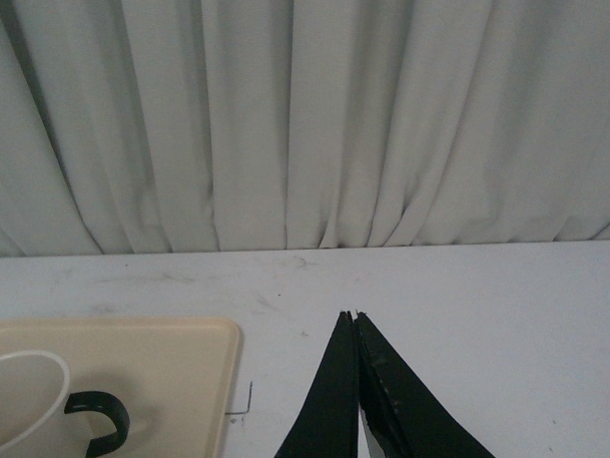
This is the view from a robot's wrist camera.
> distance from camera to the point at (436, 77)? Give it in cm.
It's about 45.6 centimetres away.
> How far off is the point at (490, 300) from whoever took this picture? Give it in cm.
51.6 centimetres.
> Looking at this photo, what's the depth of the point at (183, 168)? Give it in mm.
Around 508 millimetres.
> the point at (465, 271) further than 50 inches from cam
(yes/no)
No.
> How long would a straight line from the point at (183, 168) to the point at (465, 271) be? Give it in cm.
About 41.2 centimetres, straight-line.
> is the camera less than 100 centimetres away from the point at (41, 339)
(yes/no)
Yes.
